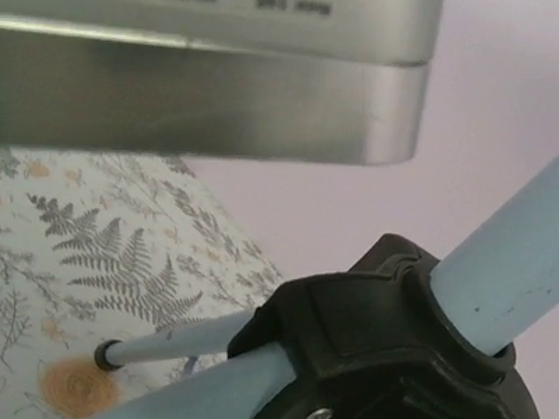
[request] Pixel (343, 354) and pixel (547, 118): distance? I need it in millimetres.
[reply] 441 mm
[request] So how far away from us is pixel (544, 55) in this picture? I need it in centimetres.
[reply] 45.9 cm
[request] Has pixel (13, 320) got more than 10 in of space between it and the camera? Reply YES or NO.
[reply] YES
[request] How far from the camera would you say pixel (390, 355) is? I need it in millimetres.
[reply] 87 mm
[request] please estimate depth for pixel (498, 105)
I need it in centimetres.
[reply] 48.3 cm
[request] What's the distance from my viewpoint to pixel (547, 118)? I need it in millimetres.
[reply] 464 mm
